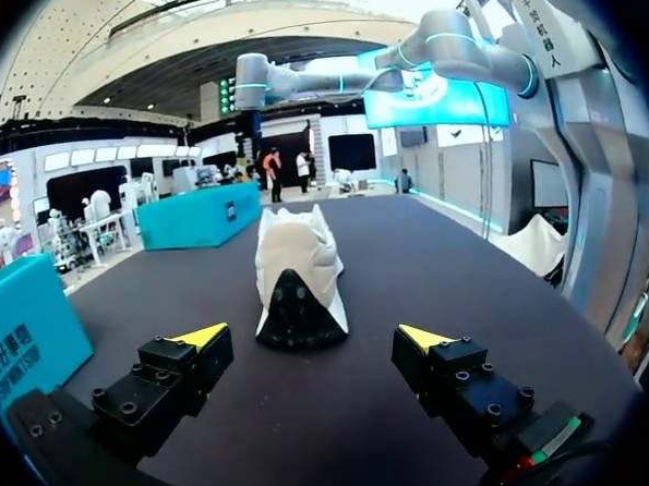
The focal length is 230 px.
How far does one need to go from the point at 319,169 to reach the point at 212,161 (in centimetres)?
355.5

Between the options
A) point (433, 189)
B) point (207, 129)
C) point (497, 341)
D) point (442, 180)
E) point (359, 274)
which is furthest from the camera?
point (207, 129)

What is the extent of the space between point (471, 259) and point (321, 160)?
7.096m

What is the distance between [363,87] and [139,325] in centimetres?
90.0

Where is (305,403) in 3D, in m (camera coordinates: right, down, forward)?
(-0.013, 0.125, 0.147)

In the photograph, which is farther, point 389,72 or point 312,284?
point 389,72

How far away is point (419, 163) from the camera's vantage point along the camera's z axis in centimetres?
536.7

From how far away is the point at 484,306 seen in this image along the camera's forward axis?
0.228 metres

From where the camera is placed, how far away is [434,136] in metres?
4.340

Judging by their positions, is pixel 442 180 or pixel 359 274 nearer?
pixel 359 274

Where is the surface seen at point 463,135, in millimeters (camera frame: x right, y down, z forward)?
(2556, -1943, 3337)

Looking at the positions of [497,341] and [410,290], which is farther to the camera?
[410,290]

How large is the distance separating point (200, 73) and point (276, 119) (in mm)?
3095

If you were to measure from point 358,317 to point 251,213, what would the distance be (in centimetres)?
62.8

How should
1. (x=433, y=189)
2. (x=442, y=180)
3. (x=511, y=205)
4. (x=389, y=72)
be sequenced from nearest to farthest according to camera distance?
(x=389, y=72), (x=511, y=205), (x=442, y=180), (x=433, y=189)

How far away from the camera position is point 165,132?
614.3cm

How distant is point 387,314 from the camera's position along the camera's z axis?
0.251 metres

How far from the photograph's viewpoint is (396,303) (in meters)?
0.269

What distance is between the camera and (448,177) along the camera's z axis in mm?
4219

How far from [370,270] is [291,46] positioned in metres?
7.330

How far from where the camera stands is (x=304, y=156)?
681.5cm

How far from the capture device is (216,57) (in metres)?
4.356

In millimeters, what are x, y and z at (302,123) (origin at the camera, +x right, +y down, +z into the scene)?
(-676, -3871, 6761)
